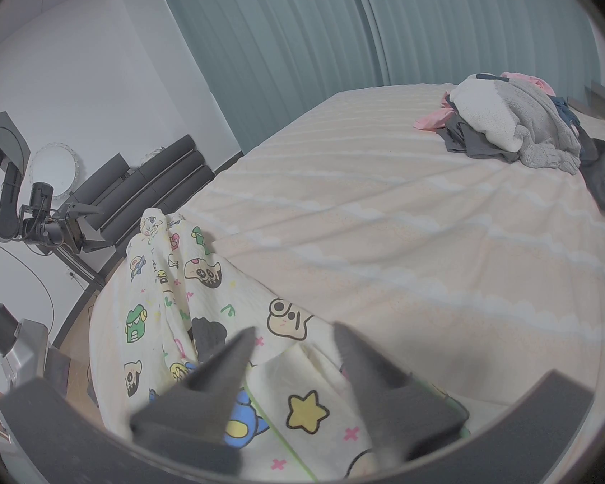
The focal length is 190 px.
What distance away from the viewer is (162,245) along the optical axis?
0.705ft

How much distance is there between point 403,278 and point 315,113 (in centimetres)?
77.0

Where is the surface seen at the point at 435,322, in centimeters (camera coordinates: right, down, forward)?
(9.2, 5.6, 10.8)

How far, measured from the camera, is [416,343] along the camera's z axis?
0.343 feet

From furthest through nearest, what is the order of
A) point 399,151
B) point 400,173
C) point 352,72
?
1. point 352,72
2. point 399,151
3. point 400,173

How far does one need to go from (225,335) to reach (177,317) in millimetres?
46

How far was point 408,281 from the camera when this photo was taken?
135 millimetres

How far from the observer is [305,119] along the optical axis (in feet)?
2.112

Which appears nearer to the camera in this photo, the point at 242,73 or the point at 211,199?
the point at 211,199

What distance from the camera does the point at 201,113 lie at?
1.464 m

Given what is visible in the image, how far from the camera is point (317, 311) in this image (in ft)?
0.460

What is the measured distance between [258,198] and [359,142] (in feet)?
0.762

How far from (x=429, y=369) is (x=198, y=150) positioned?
2.137m

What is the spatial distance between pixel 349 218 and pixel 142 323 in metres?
0.263

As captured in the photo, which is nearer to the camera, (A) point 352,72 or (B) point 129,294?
(B) point 129,294

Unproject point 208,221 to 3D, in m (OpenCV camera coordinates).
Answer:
(-0.167, -0.035, 0.305)

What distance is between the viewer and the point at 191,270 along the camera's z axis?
0.178 meters

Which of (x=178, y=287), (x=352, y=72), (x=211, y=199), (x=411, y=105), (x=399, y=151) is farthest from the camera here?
(x=352, y=72)

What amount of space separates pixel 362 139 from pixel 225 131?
1970 mm

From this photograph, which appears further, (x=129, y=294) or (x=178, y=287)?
(x=129, y=294)

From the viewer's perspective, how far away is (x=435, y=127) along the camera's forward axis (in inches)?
11.30

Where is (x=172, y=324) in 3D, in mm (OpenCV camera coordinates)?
(-111, 74, 132)

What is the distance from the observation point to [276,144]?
503 millimetres
